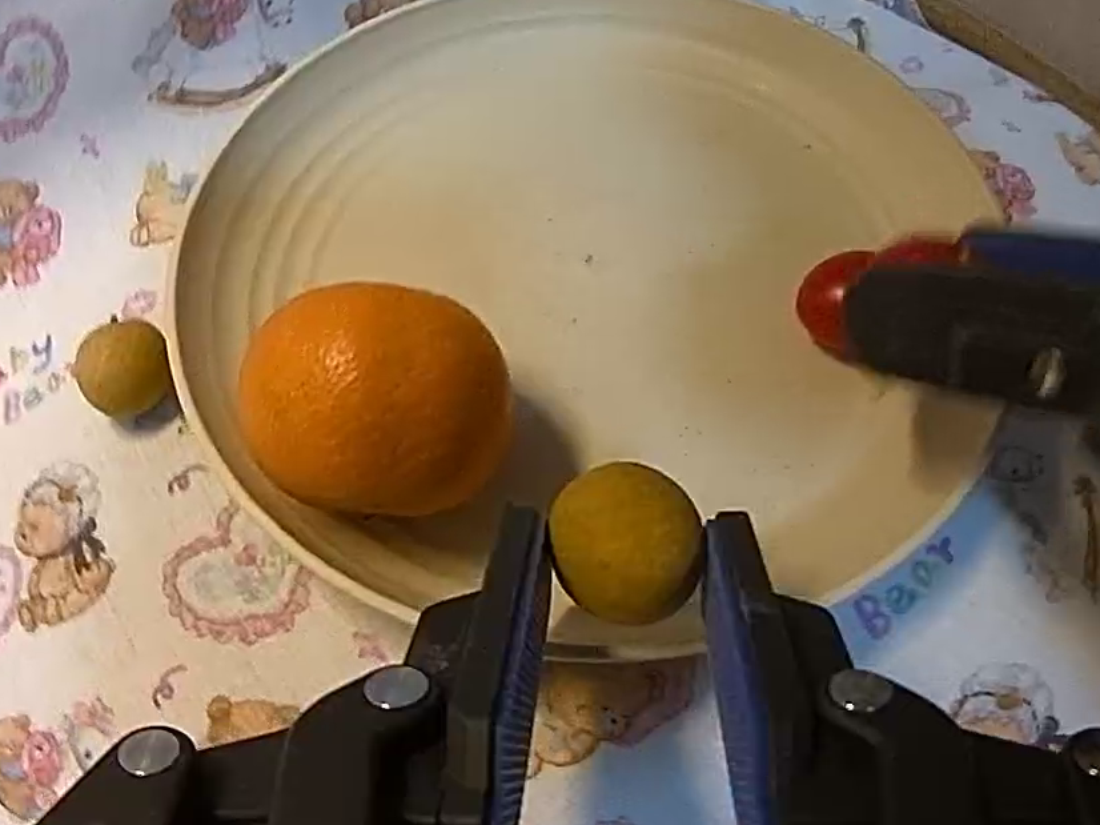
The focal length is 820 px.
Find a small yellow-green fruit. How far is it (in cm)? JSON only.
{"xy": [627, 543], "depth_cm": 11.0}
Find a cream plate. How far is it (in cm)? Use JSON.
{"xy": [687, 100], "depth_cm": 22.8}
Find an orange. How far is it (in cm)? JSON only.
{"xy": [377, 396], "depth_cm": 12.6}
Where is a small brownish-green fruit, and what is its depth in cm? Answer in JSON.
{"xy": [124, 369], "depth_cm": 16.0}
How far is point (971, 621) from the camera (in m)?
0.15
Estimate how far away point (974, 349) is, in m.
0.10
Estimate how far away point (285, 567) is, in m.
0.15
